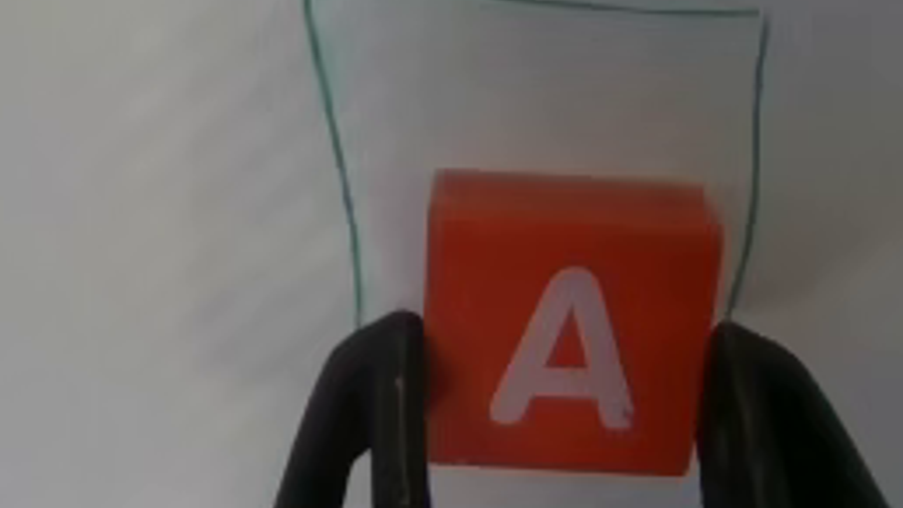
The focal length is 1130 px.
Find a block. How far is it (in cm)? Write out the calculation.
Location: (568, 261)
Opposite edges: (423, 316), (710, 330)
Size in pixels = sqrt((710 - 423)^2 + (330 - 316)^2) = 287 px
True size ≈ 2.8 cm
Depth = focal length * true size / size in pixels = 1130 * 2.8 / 287 = 11.0 cm
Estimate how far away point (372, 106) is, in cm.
12.2
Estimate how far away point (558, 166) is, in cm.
12.4
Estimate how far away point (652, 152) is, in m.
0.123
